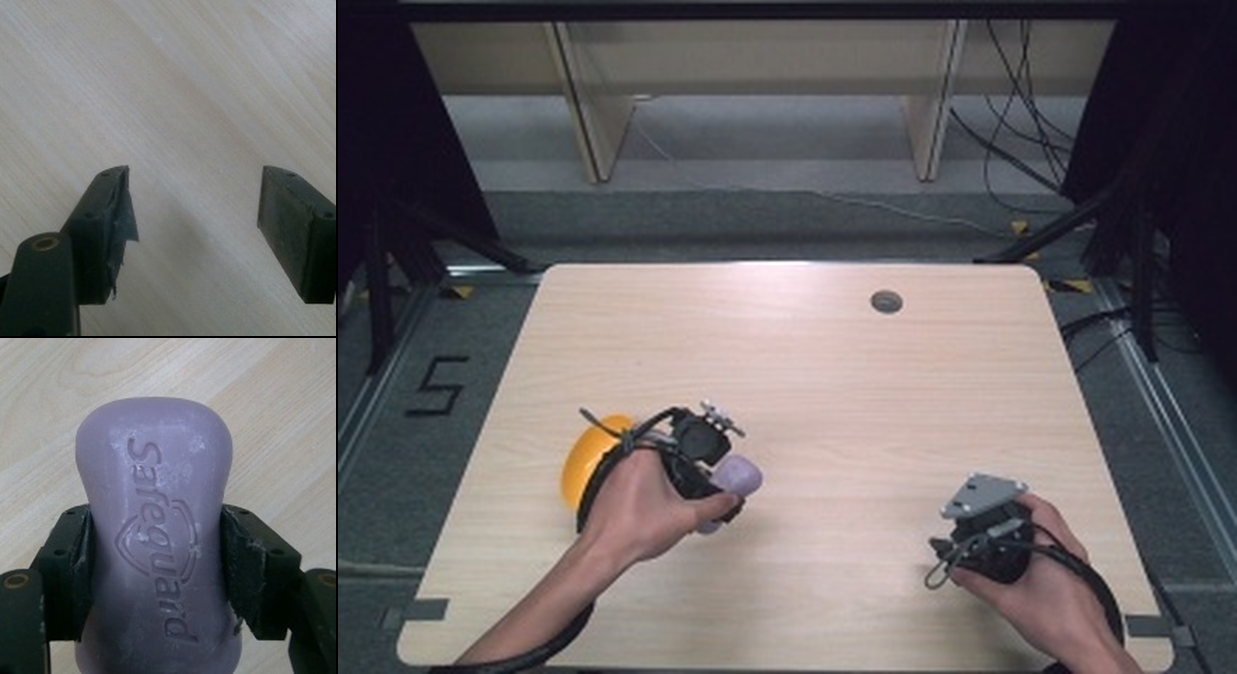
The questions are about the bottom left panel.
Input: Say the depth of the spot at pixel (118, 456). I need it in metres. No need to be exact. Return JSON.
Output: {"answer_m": 0.08}
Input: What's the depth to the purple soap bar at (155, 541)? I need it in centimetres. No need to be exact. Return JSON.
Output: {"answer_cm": 8}
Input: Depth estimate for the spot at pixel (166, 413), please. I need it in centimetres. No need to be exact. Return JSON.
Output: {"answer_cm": 8}
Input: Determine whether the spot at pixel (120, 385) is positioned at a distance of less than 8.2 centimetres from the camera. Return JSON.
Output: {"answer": false}
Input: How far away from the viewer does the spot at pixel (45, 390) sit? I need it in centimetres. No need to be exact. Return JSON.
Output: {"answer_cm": 18}
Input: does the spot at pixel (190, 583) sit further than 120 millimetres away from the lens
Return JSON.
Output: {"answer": false}
